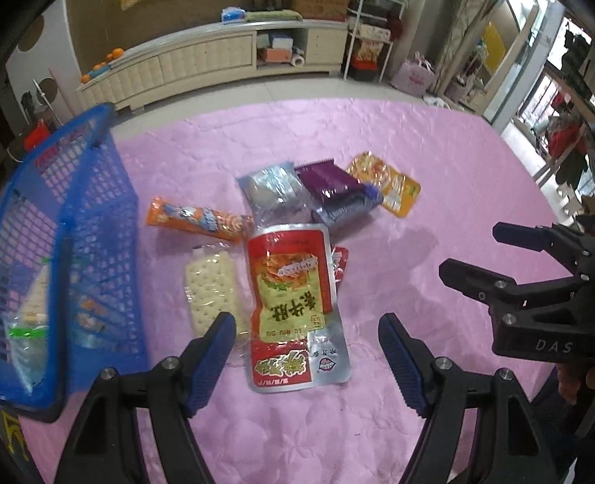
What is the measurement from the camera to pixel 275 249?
20.2 cm

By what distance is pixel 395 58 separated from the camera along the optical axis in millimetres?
1207

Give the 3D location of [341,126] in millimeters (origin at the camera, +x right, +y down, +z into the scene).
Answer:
(66, -178, 331)

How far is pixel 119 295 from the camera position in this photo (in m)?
0.19

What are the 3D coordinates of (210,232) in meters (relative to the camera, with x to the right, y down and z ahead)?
(-0.080, -0.009, 0.208)

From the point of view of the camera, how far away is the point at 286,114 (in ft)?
1.11

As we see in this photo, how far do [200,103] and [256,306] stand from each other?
1338mm

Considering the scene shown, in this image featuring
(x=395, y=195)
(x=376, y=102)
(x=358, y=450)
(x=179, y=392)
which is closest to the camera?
(x=179, y=392)

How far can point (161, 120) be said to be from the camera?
1.02 m

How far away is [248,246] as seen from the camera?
0.22 meters

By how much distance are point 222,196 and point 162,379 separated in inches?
8.53

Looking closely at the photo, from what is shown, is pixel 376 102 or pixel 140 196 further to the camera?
pixel 376 102

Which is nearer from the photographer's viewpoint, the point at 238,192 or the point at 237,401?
the point at 237,401

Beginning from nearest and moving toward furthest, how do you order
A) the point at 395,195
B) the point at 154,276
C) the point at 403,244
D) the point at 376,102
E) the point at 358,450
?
the point at 358,450
the point at 154,276
the point at 403,244
the point at 395,195
the point at 376,102

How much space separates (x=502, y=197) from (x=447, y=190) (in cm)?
15.2

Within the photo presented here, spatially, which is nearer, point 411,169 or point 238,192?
point 238,192

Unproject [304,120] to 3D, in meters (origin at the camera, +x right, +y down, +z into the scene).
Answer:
(0.009, -0.186, 0.331)

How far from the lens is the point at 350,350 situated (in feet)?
0.60

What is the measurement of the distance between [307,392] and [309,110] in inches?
15.10

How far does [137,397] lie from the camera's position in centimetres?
5.4

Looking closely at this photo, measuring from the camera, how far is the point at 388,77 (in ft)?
4.49

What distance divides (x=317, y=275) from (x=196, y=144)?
247 mm

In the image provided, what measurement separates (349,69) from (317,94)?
0.43 meters
